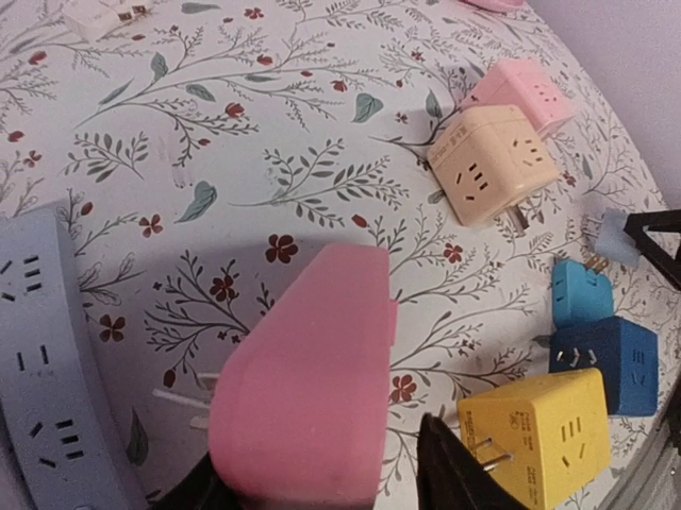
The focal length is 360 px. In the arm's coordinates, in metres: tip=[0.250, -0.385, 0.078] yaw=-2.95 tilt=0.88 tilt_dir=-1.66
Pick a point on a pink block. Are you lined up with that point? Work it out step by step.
Pink block: pixel (299, 408)
Where the gripper would land if lowered straight down: (290, 415)
Error right in the image ≈ -0.019 m (as if seen from straight overhead; perspective puts the point's pixel right of the landing spot)
Error up in the image ≈ 0.009 m
Image right, in the arm's axes = (cos(yaw), sin(yaw)) = (cos(-2.95), sin(-2.95)) = (-0.982, -0.190)
Image up, in the arm's axes = (-sin(yaw), cos(yaw)) = (0.190, -0.982)
Move = error right * image right + error up * image up = -0.019 * (-0.982, -0.190) + 0.009 * (0.190, -0.982) = (0.020, -0.005) m
New position = tip + move = (0.250, -0.385) + (0.020, -0.005) = (0.270, -0.390) m
Distance to move = sqrt(0.020^2 + (-0.005)^2) = 0.021 m
Lined up (within 0.02 m)? 0.021 >= 0.02, so no
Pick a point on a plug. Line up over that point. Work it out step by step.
Plug: pixel (491, 159)
Where the gripper would land if lowered straight down: (290, 415)
Error right in the image ≈ 0.093 m
Error up in the image ≈ 0.127 m
Image right, in the arm's axes = (cos(yaw), sin(yaw)) = (cos(-2.95), sin(-2.95)) = (-0.982, -0.190)
Image up, in the arm's axes = (-sin(yaw), cos(yaw)) = (0.190, -0.982)
Move = error right * image right + error up * image up = 0.093 * (-0.982, -0.190) + 0.127 * (0.190, -0.982) = (-0.067, -0.142) m
New position = tip + move = (0.250, -0.385) + (-0.067, -0.142) = (0.183, -0.527) m
Distance to move = sqrt((-0.067)^2 + (-0.142)^2) = 0.157 m
Lined up already (within 0.02 m)? 0.157 >= 0.02, so no
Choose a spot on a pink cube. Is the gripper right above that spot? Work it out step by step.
Pink cube: pixel (521, 84)
Where the gripper would land if lowered straight down: (290, 415)
Error right in the image ≈ 0.137 m
Error up in the image ≈ 0.200 m
Image right, in the arm's axes = (cos(yaw), sin(yaw)) = (cos(-2.95), sin(-2.95)) = (-0.982, -0.190)
Image up, in the arm's axes = (-sin(yaw), cos(yaw)) = (0.190, -0.982)
Move = error right * image right + error up * image up = 0.137 * (-0.982, -0.190) + 0.200 * (0.190, -0.982) = (-0.097, -0.222) m
New position = tip + move = (0.250, -0.385) + (-0.097, -0.222) = (0.153, -0.607) m
Distance to move = sqrt((-0.097)^2 + (-0.222)^2) = 0.242 m
Lined up (within 0.02 m)? 0.242 >= 0.02, so no
